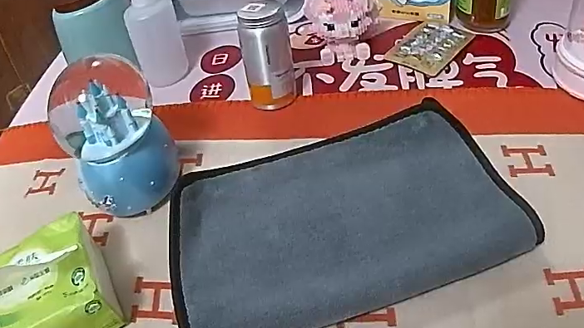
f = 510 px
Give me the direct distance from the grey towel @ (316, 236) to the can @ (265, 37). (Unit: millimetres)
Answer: Between the grey towel @ (316, 236) and the can @ (265, 37), the distance is 210 millimetres.
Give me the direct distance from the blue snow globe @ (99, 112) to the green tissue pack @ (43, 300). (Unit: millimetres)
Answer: Between the blue snow globe @ (99, 112) and the green tissue pack @ (43, 300), the distance is 166 millimetres.
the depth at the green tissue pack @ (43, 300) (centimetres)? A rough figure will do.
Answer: From where the picture was taken, the green tissue pack @ (43, 300) is about 33 centimetres away.
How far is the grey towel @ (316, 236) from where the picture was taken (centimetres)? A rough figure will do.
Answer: In camera coordinates, the grey towel @ (316, 236) has a depth of 42 centimetres.
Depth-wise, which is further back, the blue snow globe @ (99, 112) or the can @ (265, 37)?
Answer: Measured from the camera, the farther of the blue snow globe @ (99, 112) and the can @ (265, 37) is the can.
